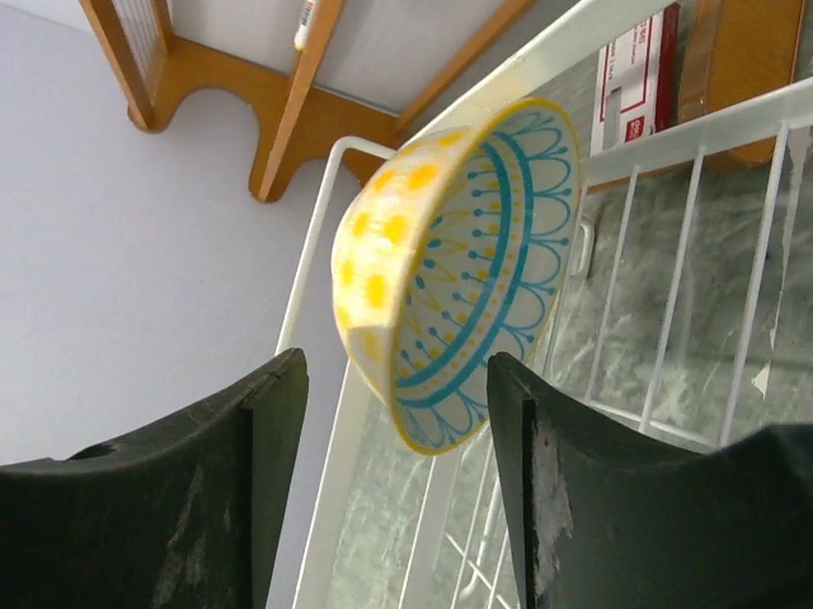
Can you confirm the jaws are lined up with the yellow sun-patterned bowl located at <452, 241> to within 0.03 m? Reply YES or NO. YES
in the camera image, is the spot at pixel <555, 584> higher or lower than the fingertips lower
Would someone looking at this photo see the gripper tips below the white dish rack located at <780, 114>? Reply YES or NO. YES
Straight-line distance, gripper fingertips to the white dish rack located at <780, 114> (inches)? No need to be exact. approximately 5 in
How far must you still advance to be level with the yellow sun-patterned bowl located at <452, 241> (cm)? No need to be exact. approximately 5 cm
